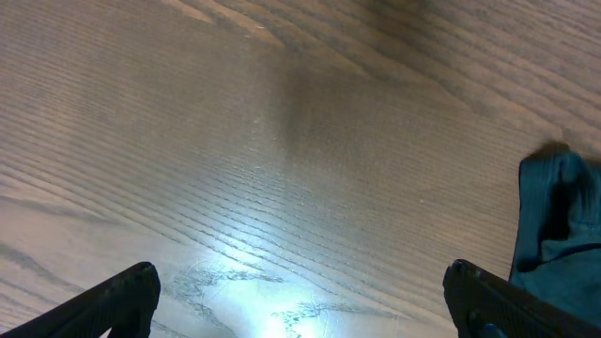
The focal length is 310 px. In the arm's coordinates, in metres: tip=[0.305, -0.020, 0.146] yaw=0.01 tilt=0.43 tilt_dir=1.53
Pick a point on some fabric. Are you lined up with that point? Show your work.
Fabric: at (556, 268)
Spot straight below the gripper: (297, 205)
Offset right in the picture ≈ 0.216 m
Offset up in the picture ≈ -0.051 m
Picture right, in the arm's axes = (cos(yaw), sin(yaw)) = (cos(0.01), sin(0.01)) = (1.000, 0.010)
Picture up, in the arm's axes = (-sin(yaw), cos(yaw)) = (-0.010, 1.000)
Move = offset right · picture right + offset up · picture up = 0.216 · (1.000, 0.010) + (-0.051) · (-0.010, 1.000) = (0.217, -0.049) m
New position = tip + move = (0.305, -0.020) + (0.217, -0.049) = (0.522, -0.069) m
Distance to move = √(0.217² + (-0.049)²) = 0.222 m
Lined up (within 0.02 m)? 0.222 ≥ 0.02, so no
